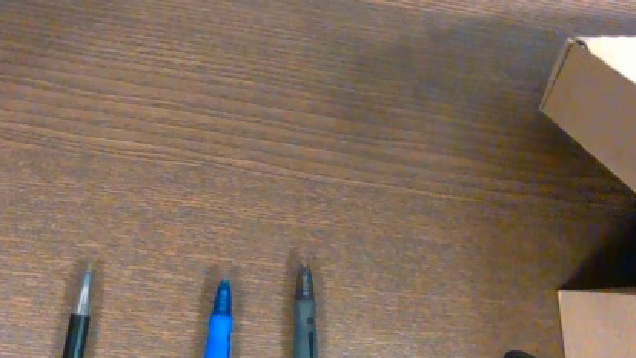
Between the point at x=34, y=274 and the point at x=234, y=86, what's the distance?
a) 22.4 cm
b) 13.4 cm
b) 13.4 cm

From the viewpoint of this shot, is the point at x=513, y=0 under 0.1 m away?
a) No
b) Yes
a) No

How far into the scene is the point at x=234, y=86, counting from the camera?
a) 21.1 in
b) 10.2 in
b) 10.2 in

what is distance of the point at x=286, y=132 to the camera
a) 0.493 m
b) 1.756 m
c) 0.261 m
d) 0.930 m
c) 0.261 m

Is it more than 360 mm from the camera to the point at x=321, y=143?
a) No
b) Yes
a) No

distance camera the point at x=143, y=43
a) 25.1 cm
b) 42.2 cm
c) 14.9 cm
a) 25.1 cm

